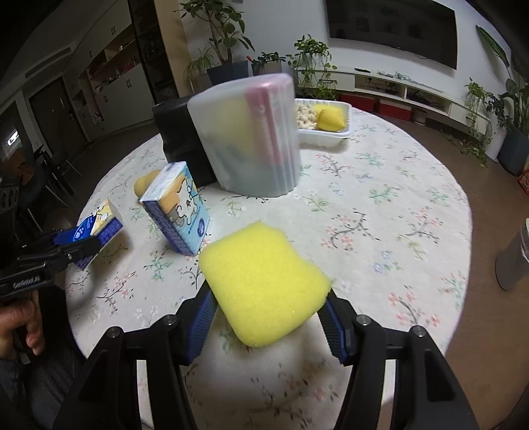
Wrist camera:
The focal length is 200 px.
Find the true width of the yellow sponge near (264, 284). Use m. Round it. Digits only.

0.05

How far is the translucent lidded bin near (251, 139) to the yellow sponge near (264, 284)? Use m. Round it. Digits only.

0.14

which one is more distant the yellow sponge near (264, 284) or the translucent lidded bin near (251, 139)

translucent lidded bin

